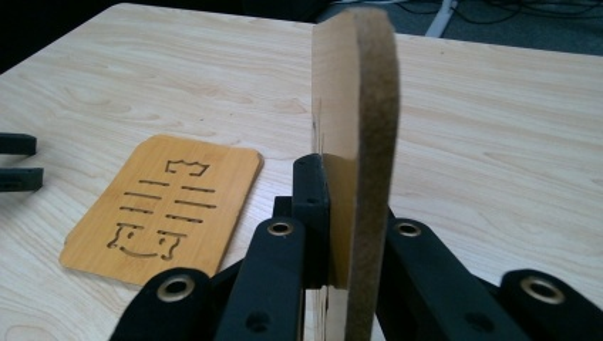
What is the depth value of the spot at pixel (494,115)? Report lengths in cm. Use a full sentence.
From the viewpoint of this photo, the spot at pixel (494,115) is 29.0cm away.
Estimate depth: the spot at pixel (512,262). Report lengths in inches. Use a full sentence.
The spot at pixel (512,262) lies at roughly 8.2in from the camera.
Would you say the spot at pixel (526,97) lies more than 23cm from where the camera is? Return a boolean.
True
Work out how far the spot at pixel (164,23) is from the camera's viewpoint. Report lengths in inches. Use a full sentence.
The distance between the lens and the spot at pixel (164,23) is 20.2in.
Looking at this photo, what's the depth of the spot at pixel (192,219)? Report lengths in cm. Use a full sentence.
The spot at pixel (192,219) lies at roughly 25.8cm from the camera.
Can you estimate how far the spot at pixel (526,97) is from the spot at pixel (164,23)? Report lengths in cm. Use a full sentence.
The spot at pixel (164,23) and the spot at pixel (526,97) are 52.7cm apart.
